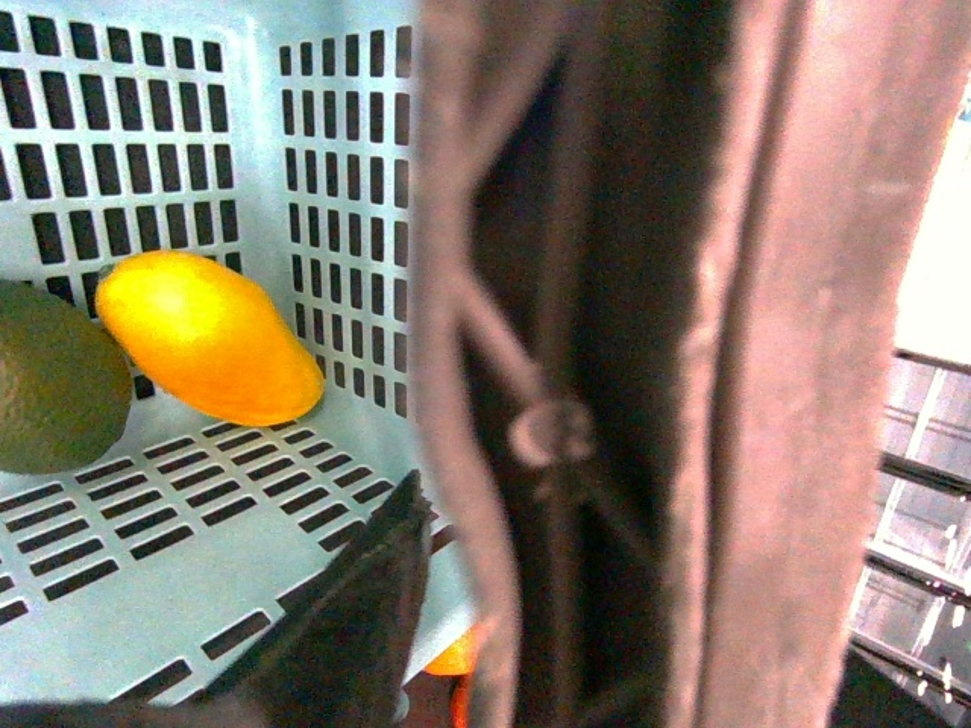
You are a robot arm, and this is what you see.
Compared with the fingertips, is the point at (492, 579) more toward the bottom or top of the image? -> Bottom
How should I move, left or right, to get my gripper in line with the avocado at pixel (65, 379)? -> Left
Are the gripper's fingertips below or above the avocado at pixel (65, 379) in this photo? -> Below
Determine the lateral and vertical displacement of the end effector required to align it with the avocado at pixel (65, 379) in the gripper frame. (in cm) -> Left 16 cm / down 4 cm
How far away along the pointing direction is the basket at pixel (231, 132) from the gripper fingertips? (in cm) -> About 24 cm
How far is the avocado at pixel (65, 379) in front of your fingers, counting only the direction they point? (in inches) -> About 4 in
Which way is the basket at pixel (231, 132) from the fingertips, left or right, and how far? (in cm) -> Left 13 cm
